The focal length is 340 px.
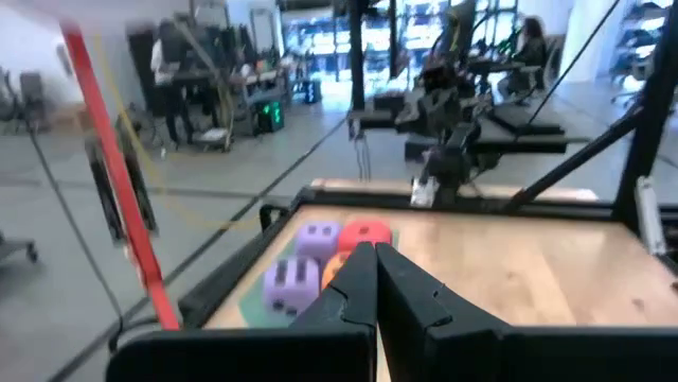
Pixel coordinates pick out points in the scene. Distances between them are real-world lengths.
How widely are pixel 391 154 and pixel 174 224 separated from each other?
2.15 m

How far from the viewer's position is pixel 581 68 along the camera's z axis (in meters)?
5.17

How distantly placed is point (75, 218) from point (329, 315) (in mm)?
3515

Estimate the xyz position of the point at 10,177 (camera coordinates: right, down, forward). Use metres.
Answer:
(-3.663, -0.182, 3.749)

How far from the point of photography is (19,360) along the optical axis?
1.49m

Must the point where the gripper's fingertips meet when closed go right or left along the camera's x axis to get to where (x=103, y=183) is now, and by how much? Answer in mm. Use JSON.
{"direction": "left", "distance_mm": 200}

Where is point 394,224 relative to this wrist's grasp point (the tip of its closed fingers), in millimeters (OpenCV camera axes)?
(107, 48, 653)

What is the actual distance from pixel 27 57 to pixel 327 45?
399.3 cm

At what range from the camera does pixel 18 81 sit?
4.42 m

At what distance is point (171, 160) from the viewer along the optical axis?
407.2 cm

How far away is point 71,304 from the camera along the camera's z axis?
180.2 cm

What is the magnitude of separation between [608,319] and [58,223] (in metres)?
3.43

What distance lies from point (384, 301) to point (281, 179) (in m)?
3.25

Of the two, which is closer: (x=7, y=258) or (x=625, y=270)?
(x=625, y=270)

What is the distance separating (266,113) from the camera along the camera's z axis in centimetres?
479.1

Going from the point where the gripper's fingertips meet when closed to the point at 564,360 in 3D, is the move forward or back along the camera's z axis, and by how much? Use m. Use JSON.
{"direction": "back", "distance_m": 0.074}

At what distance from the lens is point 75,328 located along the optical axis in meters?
1.64

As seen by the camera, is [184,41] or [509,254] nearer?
[509,254]

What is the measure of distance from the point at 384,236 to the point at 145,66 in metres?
5.21

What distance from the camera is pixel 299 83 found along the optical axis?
530.0 centimetres

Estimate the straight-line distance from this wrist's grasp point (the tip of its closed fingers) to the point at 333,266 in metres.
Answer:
0.40

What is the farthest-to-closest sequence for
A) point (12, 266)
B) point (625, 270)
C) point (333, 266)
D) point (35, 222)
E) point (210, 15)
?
point (210, 15)
point (35, 222)
point (12, 266)
point (625, 270)
point (333, 266)

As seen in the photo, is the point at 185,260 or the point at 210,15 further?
the point at 210,15

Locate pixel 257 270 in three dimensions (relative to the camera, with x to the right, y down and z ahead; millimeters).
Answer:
(-155, 140, 633)

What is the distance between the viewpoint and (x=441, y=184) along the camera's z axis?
0.80 metres

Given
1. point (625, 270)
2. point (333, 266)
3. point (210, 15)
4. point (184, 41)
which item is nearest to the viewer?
point (333, 266)

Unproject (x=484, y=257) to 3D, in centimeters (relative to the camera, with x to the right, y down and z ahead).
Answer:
(26.4, 11.6, 63.1)
